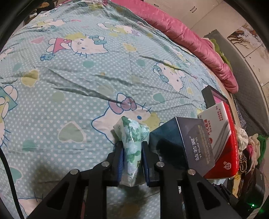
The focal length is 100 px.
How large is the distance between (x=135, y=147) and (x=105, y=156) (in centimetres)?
4.0

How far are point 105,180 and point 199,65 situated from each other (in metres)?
0.542

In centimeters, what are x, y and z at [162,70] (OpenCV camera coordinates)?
(6.7, -10.9, 21.4)

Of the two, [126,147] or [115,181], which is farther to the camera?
[126,147]

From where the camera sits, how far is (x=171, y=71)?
235 millimetres

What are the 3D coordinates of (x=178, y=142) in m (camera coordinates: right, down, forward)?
(0.043, 0.024, 0.091)

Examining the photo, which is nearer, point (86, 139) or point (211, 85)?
point (86, 139)

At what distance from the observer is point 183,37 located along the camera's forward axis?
0.350 meters

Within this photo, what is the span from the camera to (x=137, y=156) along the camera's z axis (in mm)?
95

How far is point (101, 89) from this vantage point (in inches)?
5.10

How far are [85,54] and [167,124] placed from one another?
15.8 cm

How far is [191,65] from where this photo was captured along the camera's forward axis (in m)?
0.329

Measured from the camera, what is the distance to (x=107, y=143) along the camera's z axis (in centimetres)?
11.7

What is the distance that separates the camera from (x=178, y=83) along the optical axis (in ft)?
0.750

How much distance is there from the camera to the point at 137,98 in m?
0.155

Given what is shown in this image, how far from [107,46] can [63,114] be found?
147 millimetres

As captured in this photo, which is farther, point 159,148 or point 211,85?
point 211,85
